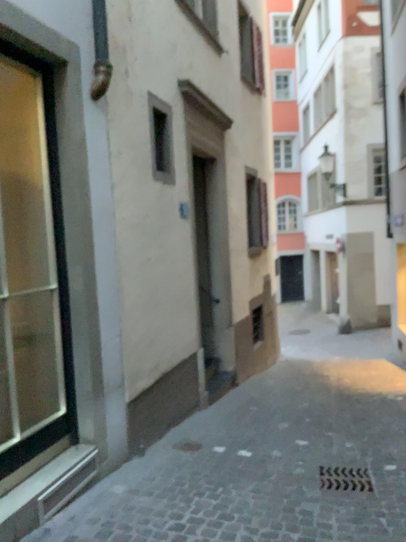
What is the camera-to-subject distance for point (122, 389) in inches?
134

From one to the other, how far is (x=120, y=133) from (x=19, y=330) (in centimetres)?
167

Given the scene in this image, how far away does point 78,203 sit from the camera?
120 inches

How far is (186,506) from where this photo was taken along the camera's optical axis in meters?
2.84

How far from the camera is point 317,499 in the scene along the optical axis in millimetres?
2971

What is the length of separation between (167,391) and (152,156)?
2.15 meters

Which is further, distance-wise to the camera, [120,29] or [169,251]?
[169,251]

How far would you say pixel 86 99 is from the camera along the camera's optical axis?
3111 millimetres

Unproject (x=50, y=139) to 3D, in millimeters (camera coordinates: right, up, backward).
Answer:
(-989, 818, -2982)

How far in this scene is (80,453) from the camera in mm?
3029

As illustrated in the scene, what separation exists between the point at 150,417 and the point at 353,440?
1830 mm

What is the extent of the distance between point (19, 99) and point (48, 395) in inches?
88.7

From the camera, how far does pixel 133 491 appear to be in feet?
9.78

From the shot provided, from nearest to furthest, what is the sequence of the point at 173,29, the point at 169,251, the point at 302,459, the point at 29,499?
the point at 29,499 < the point at 302,459 < the point at 169,251 < the point at 173,29

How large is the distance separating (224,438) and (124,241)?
6.42ft

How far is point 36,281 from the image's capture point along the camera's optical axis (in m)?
3.65

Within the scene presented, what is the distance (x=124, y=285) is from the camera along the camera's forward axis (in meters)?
3.51

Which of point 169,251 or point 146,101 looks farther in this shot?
point 169,251

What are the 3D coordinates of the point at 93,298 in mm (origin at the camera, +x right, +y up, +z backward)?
(-754, -231, -3154)

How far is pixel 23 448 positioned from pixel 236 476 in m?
1.49

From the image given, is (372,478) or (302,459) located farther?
(302,459)

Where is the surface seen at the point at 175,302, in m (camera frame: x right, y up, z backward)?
(-0.26, -0.37, -4.50)

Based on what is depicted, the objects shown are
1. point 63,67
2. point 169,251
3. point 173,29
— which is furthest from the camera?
point 173,29
